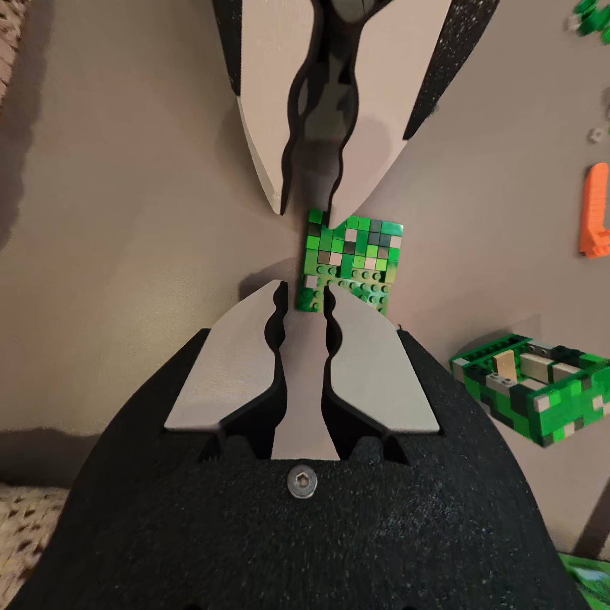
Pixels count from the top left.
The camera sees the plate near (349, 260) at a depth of 16.5 centimeters.
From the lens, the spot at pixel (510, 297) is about 20.8 centimeters away.
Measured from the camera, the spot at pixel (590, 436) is 25.8 centimeters away.
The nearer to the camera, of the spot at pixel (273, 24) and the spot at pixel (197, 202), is the spot at pixel (273, 24).
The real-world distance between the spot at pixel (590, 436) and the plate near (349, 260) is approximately 31.9 centimeters.
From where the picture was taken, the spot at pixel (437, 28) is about 8.5 centimeters away.
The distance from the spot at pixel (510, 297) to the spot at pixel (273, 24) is 23.3 centimeters.
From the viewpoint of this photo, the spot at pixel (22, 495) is 14.3 centimeters away.
